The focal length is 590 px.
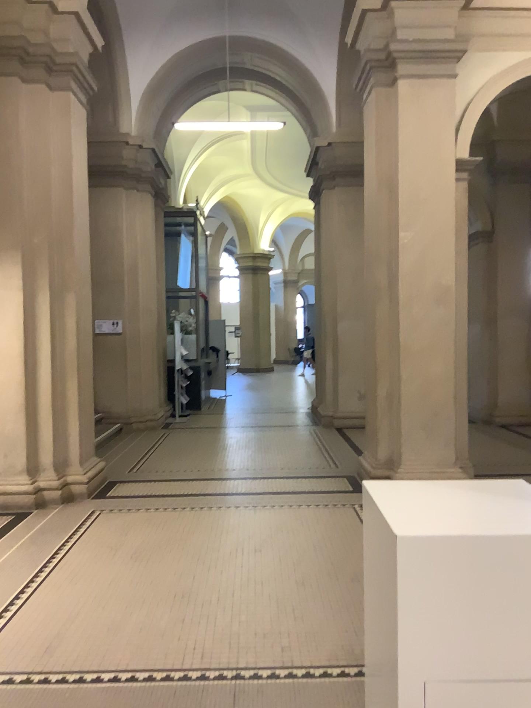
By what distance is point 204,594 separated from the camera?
139 inches

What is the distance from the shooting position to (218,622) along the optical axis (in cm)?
321

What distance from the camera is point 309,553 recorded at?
13.5 feet

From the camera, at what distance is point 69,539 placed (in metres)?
4.48

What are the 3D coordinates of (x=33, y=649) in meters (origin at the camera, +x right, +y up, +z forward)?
(-1.15, -1.51, 2.93)

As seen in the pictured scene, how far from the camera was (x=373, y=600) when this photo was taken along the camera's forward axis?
203cm

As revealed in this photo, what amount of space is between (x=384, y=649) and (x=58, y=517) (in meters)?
3.76

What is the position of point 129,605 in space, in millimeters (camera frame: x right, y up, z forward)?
(-780, -1505, 3408)

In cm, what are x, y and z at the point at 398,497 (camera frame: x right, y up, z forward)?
(45, -51, 197)

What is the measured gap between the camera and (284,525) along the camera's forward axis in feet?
15.4

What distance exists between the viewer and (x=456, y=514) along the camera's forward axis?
183 cm

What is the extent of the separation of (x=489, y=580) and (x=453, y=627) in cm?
16

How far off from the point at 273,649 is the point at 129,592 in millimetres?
1092

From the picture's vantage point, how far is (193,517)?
16.3 feet

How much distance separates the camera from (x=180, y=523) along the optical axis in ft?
15.9
